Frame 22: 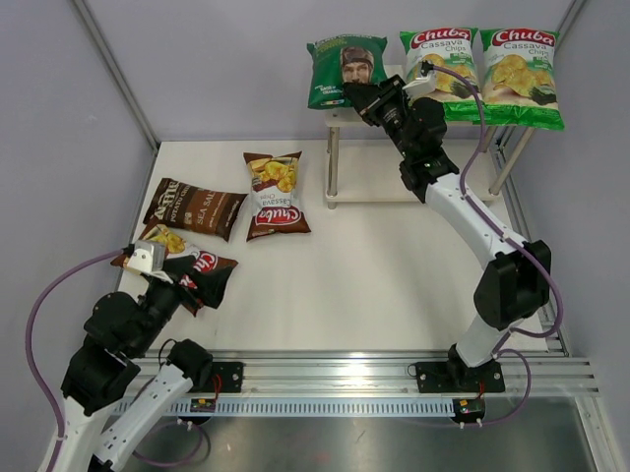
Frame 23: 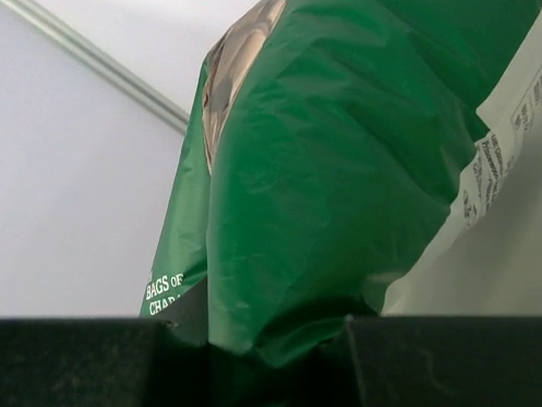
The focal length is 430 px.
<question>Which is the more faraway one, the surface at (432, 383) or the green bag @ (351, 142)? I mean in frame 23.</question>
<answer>The green bag @ (351, 142), it's more distant.</answer>
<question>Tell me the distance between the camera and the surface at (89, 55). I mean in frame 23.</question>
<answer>28.3 inches, roughly.</answer>
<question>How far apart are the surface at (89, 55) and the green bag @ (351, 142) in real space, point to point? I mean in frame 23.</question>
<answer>About 29.4 inches apart.</answer>
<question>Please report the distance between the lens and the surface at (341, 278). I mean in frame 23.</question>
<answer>Roughly 3.3 inches from the viewpoint.</answer>
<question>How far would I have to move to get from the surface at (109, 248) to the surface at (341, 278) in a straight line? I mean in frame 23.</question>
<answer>That's roughly 28.0 inches.</answer>
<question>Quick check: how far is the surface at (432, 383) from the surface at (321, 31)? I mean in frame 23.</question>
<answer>I'd say 3.9 inches.</answer>
